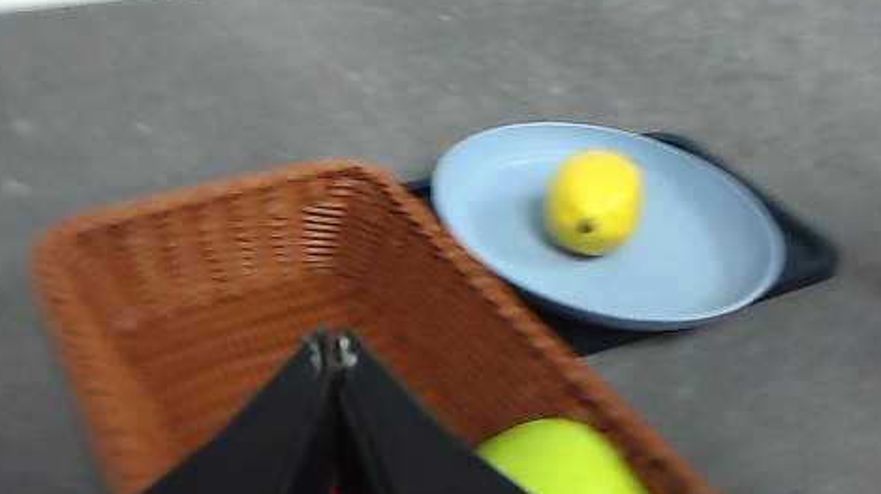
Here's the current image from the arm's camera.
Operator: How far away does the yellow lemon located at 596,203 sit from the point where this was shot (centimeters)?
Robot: Around 48.6 cm
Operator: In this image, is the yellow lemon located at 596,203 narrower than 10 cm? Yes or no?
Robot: Yes
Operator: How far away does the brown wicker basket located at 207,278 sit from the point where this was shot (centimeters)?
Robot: Around 45.9 cm
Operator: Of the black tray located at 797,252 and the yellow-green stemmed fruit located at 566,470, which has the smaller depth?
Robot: The yellow-green stemmed fruit
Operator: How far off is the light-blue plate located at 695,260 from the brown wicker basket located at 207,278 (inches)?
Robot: Around 11.6 in
